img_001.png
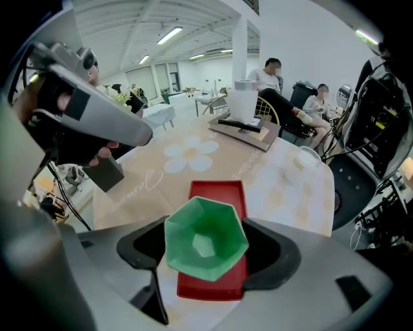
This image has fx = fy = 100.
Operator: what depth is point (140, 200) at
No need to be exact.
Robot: 0.19 meters
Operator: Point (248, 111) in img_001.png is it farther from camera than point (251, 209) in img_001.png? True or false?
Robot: true
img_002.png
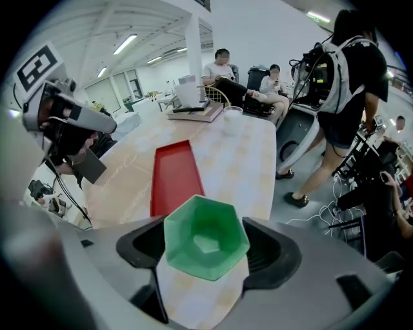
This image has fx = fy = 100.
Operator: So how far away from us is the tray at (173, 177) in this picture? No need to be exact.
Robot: 0.21 meters
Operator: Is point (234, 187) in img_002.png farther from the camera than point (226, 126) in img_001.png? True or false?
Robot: false
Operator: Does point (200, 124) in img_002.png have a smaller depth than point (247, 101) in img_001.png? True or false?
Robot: false
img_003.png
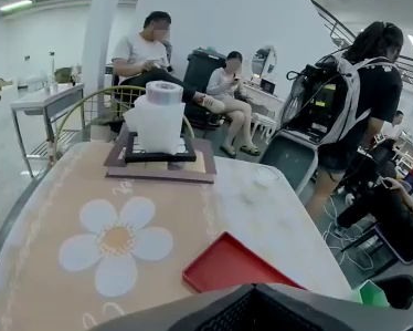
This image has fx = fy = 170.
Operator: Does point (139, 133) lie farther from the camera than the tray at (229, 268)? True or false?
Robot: true
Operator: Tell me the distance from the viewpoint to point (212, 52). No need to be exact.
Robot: 2.15 meters
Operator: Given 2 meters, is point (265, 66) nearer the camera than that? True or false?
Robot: false
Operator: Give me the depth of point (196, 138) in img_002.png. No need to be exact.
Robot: 0.30 meters
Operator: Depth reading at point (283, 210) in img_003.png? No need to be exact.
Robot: 0.35 meters
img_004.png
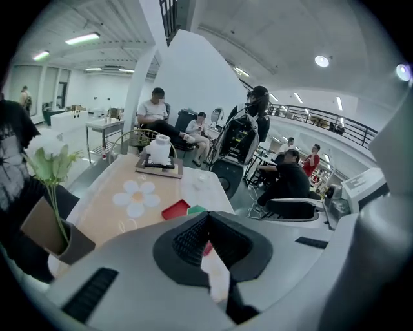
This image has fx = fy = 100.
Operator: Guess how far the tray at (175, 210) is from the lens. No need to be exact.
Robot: 0.32 meters
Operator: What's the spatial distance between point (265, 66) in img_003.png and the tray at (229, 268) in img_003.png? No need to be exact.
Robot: 3.48 meters
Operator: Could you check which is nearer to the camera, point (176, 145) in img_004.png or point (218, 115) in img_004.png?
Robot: point (176, 145) in img_004.png
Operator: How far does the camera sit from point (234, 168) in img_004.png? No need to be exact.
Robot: 0.88 meters
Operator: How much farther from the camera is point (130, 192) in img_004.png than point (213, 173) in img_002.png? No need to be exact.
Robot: 0.10 meters
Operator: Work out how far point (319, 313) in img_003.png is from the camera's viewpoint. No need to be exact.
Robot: 0.04 meters
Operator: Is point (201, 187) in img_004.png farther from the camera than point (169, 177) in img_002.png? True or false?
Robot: true
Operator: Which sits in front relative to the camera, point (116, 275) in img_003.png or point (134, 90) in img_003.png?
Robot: point (116, 275) in img_003.png
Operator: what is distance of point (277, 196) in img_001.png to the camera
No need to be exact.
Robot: 0.17 meters
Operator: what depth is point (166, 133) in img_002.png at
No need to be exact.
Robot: 0.35 meters
